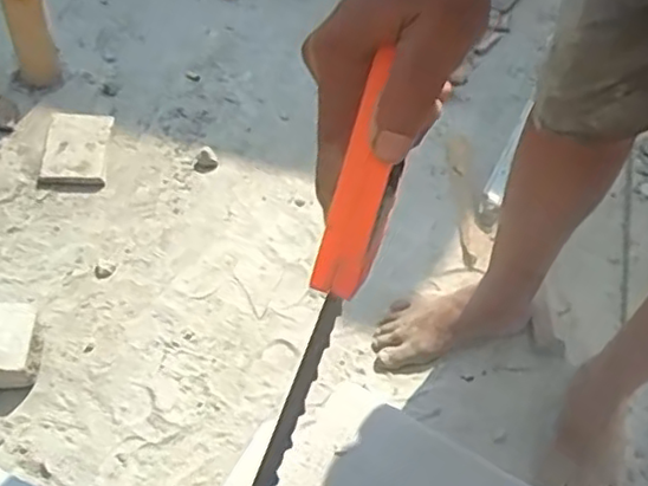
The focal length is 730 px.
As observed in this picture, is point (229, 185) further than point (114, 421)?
Yes

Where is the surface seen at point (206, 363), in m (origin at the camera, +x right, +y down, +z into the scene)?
(-0.163, 0.167, 1.012)

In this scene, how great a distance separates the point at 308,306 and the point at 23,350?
39.1 centimetres

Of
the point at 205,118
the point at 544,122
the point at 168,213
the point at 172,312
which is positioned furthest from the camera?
the point at 205,118

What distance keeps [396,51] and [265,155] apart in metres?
0.947

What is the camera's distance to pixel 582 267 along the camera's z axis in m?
1.166

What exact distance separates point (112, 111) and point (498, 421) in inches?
32.04

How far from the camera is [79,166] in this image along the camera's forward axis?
1185mm

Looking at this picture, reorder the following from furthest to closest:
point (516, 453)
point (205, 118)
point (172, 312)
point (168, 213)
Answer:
point (205, 118)
point (168, 213)
point (172, 312)
point (516, 453)

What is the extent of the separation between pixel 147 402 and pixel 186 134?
49.5 centimetres

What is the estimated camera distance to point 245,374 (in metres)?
1.008

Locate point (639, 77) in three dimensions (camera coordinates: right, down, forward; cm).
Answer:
(27.2, -14.3, 64.0)

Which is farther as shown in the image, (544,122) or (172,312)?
(172,312)

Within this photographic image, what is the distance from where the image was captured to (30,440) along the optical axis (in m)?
0.937

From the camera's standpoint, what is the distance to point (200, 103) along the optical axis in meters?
1.315

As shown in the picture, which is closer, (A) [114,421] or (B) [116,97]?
(A) [114,421]

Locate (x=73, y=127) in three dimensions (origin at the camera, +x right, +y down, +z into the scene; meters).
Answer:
(-0.416, -0.192, 1.224)

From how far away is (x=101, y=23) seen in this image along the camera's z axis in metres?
1.424

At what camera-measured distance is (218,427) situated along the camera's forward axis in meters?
0.963

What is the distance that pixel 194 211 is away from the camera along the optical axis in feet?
3.830

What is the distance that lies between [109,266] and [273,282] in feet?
0.816

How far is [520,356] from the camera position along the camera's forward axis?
104.5 centimetres

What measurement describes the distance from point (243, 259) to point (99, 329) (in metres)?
0.232
